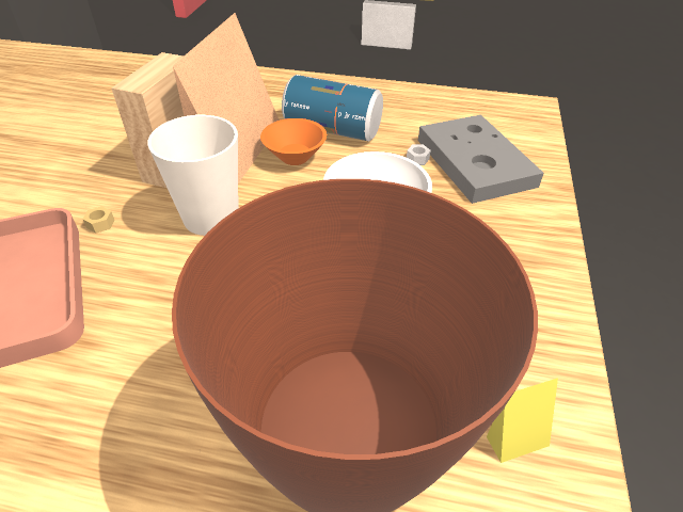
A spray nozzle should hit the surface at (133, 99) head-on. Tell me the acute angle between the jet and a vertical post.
~90 degrees
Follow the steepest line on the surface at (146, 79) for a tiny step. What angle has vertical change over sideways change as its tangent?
~0 degrees
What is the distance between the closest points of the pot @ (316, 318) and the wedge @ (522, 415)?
~2.2 cm
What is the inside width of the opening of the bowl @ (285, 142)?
~7.2 cm
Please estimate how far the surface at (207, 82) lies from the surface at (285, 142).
~12.8 cm
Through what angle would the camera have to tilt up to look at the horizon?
~45 degrees
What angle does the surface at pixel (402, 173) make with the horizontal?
~53 degrees
